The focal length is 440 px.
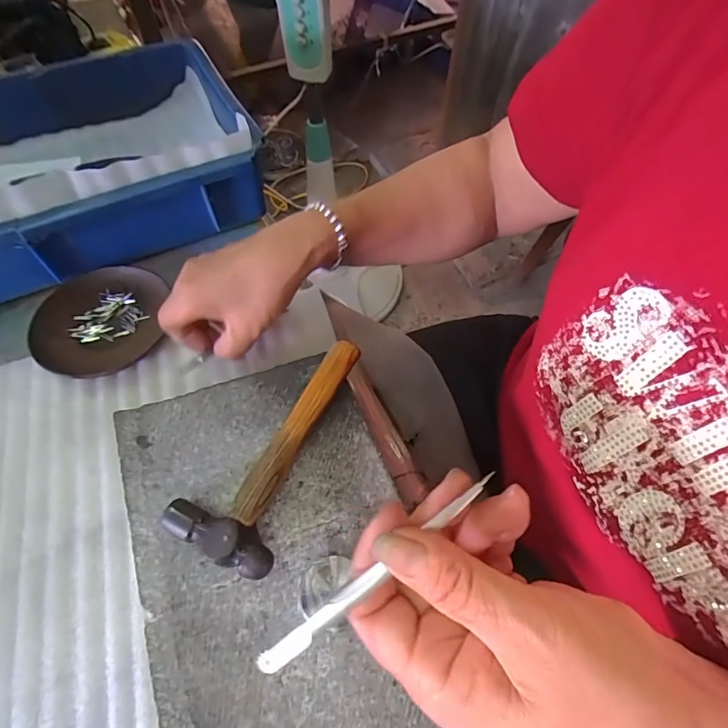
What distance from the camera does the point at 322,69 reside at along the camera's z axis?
69.2 cm

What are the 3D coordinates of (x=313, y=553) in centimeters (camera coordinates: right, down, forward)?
(-2.9, 10.7, 24.9)

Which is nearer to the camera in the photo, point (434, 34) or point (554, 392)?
point (554, 392)

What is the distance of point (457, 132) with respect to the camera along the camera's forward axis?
0.989 metres

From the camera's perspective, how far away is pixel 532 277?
3.761 feet

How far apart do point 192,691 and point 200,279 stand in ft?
0.782

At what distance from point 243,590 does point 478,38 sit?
3.383 feet

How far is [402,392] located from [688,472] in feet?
0.891

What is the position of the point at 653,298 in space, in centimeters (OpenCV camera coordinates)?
(13.2, -3.0, 20.2)

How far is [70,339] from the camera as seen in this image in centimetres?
38.3

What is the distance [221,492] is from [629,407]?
0.226m

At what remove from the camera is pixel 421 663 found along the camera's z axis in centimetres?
15.3

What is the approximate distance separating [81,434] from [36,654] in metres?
0.143

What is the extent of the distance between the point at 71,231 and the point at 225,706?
365mm

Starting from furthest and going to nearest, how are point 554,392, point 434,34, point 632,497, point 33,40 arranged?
1. point 434,34
2. point 33,40
3. point 554,392
4. point 632,497

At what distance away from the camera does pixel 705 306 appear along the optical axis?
0.188 metres

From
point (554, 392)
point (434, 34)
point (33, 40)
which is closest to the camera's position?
point (554, 392)

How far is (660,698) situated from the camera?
0.135 m

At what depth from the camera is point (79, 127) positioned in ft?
1.859

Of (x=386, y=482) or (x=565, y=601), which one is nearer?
(x=565, y=601)

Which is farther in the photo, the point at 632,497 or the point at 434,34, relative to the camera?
the point at 434,34

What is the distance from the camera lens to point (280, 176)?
1389 mm

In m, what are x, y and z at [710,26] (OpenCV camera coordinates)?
(0.137, -0.133, 0.175)
